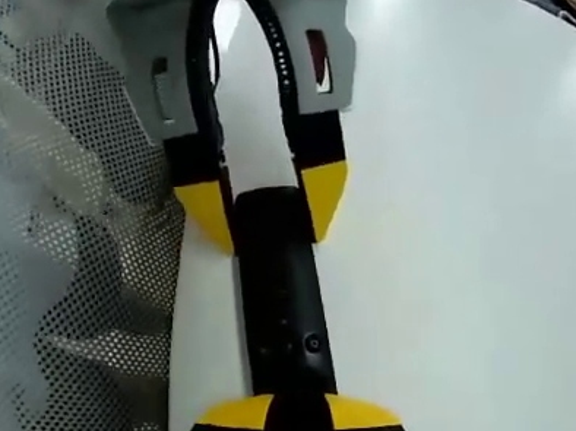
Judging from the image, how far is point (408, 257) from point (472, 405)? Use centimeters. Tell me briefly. roughly 9.1 centimeters
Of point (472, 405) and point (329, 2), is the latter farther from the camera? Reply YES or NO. NO
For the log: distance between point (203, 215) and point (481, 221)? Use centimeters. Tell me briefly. I'd say 16.4 centimeters.
